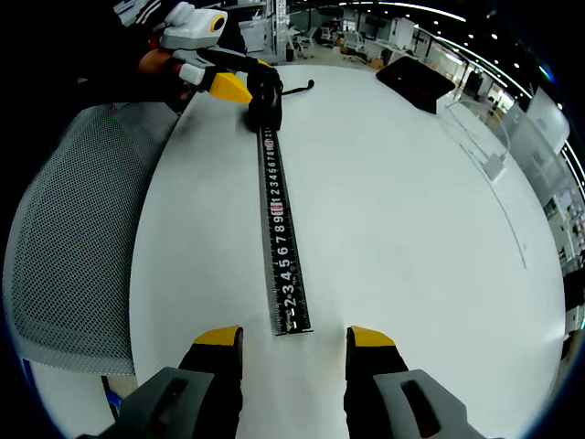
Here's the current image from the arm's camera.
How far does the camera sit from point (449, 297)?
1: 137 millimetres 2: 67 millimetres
1

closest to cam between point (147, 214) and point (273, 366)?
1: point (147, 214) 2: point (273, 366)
2

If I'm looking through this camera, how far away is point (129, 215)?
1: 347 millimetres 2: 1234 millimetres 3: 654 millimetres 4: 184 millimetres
4

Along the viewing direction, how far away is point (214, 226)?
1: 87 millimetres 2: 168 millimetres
2

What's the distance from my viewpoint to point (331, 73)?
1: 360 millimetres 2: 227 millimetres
1

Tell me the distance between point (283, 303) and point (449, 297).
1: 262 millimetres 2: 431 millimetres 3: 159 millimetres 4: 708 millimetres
3

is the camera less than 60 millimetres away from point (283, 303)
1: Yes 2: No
2

